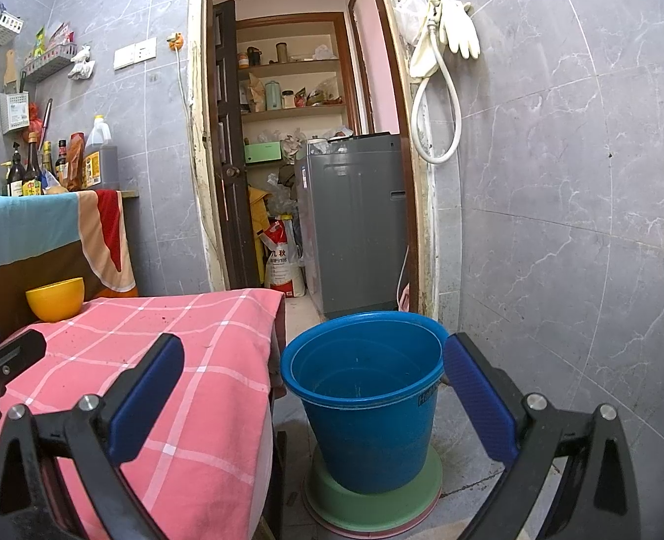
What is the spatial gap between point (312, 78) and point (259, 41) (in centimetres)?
53.6

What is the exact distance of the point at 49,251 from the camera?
423 millimetres

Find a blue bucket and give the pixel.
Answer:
(365, 397)

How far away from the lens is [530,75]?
467mm

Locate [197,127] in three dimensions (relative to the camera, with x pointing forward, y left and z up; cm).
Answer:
(78.9, 40.9, 43.4)

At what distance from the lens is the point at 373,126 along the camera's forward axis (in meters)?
1.864

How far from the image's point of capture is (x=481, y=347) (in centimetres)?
90.3

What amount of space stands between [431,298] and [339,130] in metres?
1.535

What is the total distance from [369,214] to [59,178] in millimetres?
1245

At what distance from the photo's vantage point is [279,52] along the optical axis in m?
1.789

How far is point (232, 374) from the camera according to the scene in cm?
28.1

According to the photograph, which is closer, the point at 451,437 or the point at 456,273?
the point at 451,437

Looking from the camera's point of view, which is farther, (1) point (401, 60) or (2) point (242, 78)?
(2) point (242, 78)

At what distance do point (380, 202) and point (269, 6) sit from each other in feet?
6.134

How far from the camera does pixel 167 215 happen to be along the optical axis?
0.836 metres

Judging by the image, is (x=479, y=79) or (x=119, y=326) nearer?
(x=119, y=326)

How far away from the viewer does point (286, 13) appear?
1668 mm

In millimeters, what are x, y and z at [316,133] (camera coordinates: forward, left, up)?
(2076, 101, 1006)
